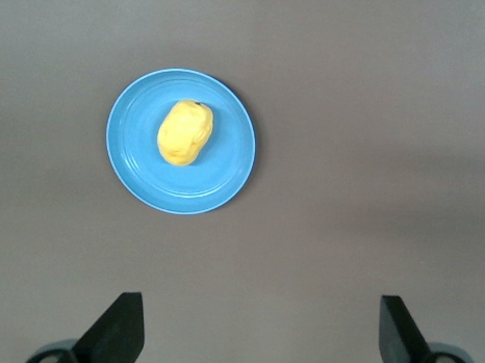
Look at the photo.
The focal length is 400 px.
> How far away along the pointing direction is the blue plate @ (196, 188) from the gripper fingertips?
In the pointing direction, the distance still to close between the jaws and the blue plate @ (196, 188) is 40.6 centimeters.
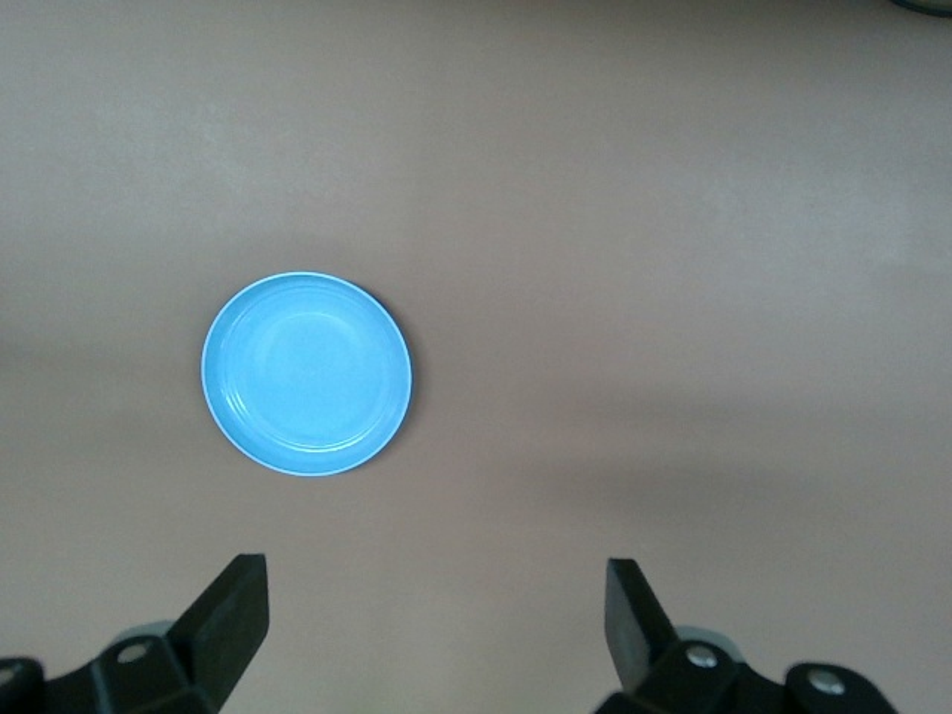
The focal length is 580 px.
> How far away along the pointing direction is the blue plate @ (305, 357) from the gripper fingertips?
In the pointing direction, the distance still to close between the jaws and the blue plate @ (305, 357) is 40.6 centimeters.
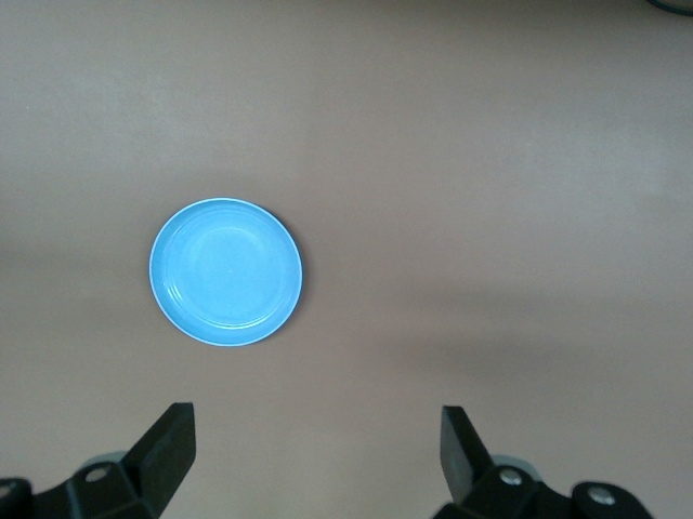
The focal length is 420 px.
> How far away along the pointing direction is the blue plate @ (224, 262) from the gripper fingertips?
In the pointing direction, the distance still to close between the jaws and the blue plate @ (224, 262) is 40.6 centimeters.
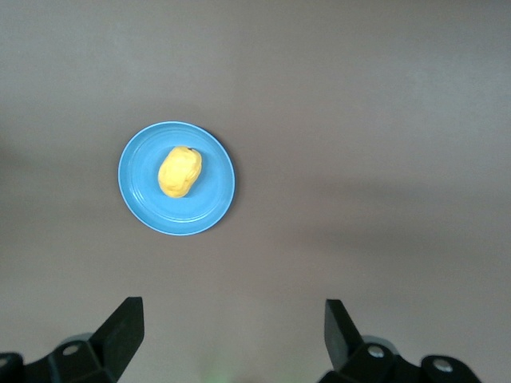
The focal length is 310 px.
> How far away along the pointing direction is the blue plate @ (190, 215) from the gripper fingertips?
In the pointing direction, the distance still to close between the jaws and the blue plate @ (190, 215) is 39.6 centimeters.
